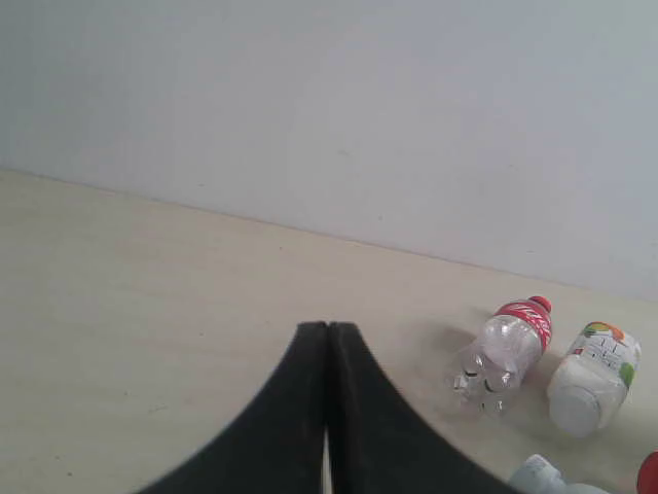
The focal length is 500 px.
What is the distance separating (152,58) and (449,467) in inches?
24.55

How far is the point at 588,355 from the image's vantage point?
1.617ft

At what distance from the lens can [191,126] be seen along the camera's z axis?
64.2cm

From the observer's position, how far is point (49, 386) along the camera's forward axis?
366 mm

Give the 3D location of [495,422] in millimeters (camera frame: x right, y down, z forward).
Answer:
(151, 179, 460)

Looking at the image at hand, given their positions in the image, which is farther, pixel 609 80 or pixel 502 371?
pixel 609 80

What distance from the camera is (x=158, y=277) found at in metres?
0.52

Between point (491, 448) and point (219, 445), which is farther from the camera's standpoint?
point (491, 448)

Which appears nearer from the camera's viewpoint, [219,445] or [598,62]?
[219,445]

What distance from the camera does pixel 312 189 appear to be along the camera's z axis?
0.69 meters

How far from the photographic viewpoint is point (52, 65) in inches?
23.53

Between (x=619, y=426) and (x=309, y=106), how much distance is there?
0.49 metres

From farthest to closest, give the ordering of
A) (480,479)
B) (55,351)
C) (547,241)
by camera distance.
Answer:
(547,241), (55,351), (480,479)

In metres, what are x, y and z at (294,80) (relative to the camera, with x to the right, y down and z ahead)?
(-0.040, -0.177, 0.625)

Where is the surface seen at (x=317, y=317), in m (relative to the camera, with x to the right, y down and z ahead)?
(-0.011, 0.098, 0.531)

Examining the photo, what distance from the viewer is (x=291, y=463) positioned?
64mm

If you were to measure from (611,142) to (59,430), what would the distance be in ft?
2.33

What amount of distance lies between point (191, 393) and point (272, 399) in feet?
1.12

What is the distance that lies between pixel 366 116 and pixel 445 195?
16.4 cm

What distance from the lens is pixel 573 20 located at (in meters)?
0.62

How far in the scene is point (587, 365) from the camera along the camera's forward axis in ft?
1.58

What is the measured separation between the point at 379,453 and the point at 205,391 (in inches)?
14.25

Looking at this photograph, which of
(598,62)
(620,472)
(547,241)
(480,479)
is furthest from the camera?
(547,241)
